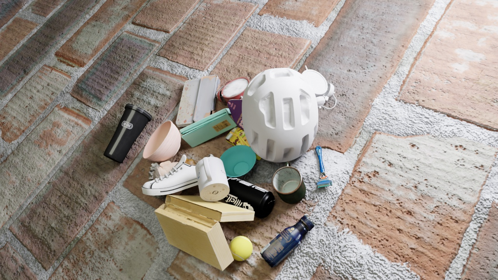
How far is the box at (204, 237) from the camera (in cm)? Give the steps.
Edges: (154, 211), (229, 248)
Actual size ~ 23.0 cm
Apparent size = sqrt((229 - 154)**2 + (248 - 211)**2) = 84 px
Focal length ~ 360 px
Depth = focal length * actual size / apparent size = 360 * 23.0 / 84 = 98.6 cm
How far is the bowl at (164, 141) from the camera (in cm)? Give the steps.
Edges: (165, 121), (165, 160)
Actual size ~ 13.4 cm
Apparent size = 160 - 121 = 39 px
Depth = focal length * actual size / apparent size = 360 * 13.4 / 39 = 123.7 cm
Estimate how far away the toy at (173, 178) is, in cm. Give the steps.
Edges: (154, 196), (195, 165)
Actual size ~ 16.6 cm
Apparent size = sqrt((195 - 154)**2 + (196 - 165)**2) = 51 px
Depth = focal length * actual size / apparent size = 360 * 16.6 / 51 = 117.2 cm
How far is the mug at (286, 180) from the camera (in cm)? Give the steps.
Edges: (277, 170), (301, 200)
Actual size ~ 11.0 cm
Apparent size = sqrt((301 - 277)**2 + (200 - 170)**2) = 38 px
Depth = focal length * actual size / apparent size = 360 * 11.0 / 38 = 104.2 cm
